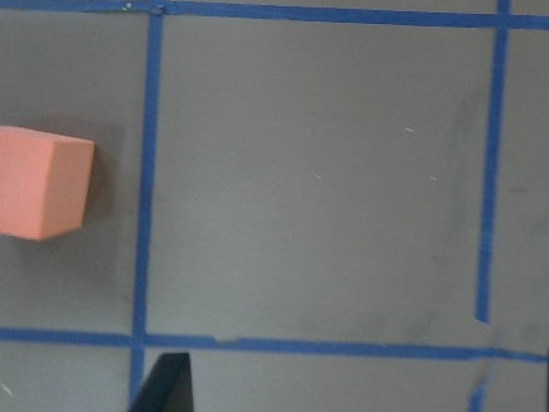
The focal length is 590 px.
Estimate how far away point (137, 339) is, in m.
0.42
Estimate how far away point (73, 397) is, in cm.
41.8
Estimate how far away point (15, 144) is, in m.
0.35
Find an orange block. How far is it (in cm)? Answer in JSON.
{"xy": [22, 178], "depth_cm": 35.3}
